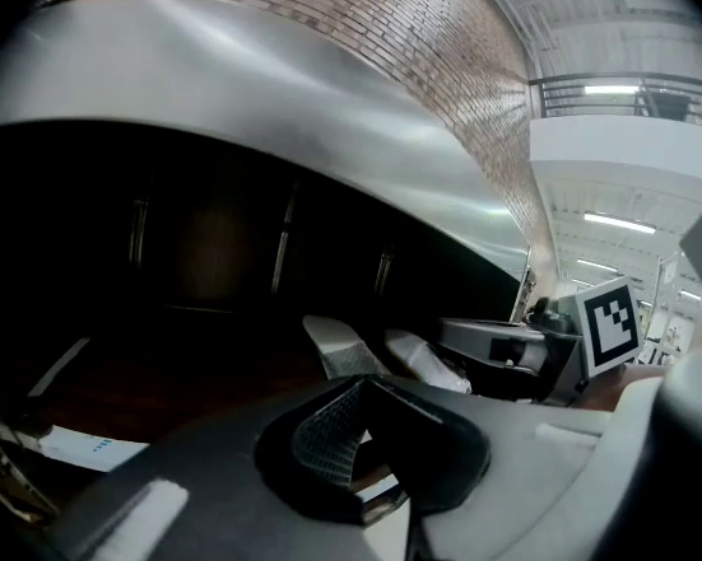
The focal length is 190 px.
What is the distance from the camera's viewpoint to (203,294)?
1.363 ft

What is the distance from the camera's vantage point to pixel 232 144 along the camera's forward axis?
0.211 feet

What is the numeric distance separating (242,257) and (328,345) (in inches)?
12.24

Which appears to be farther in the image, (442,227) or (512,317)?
(512,317)

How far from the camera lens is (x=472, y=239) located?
166 mm

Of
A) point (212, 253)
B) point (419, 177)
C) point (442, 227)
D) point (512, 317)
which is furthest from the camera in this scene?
point (212, 253)

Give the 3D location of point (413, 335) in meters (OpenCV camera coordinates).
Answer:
(0.151, 0.134, 0.442)

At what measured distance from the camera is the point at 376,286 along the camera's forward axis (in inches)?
26.71

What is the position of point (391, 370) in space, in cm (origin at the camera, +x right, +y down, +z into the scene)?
(7.7, 17.4, 34.2)

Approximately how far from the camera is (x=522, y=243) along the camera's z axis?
0.888 ft

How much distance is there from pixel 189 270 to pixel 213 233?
0.352 feet

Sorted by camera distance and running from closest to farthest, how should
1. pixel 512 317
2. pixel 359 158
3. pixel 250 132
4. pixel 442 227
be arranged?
pixel 250 132 → pixel 359 158 → pixel 442 227 → pixel 512 317

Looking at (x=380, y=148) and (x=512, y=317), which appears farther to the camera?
(x=512, y=317)

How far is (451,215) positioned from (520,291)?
1.096 ft

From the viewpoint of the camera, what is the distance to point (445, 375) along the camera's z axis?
309 mm

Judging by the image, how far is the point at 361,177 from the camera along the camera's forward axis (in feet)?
0.31

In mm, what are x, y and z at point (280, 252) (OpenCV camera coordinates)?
(-185, -74, 491)

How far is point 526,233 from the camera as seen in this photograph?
5.551 feet

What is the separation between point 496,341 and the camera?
131 mm

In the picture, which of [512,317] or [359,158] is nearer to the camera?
[359,158]

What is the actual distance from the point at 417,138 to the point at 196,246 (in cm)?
49.6

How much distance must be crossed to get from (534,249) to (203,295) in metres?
3.38
